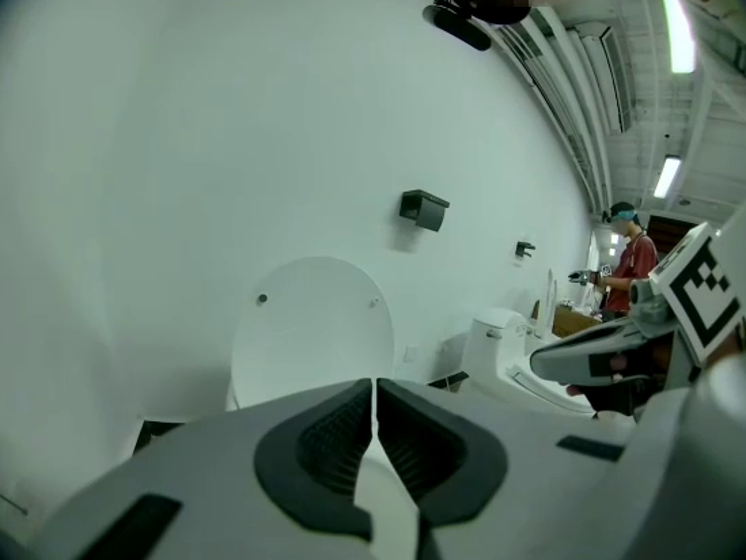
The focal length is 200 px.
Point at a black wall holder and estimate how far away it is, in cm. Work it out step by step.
Position in the image: (421, 208)
Endpoints: (400, 200), (443, 218)
Size in pixels = √((443 − 400)² + (218 − 200)²) = 47 px
Real size ≈ 18.5 cm
Depth = focal length × real size ÷ size in pixels = 200 × 18.5 ÷ 47 = 78.7 cm
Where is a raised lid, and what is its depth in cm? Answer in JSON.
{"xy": [314, 328], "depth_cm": 42.1}
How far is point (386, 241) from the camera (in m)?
0.809
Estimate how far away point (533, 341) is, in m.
1.280
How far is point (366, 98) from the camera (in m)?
0.621
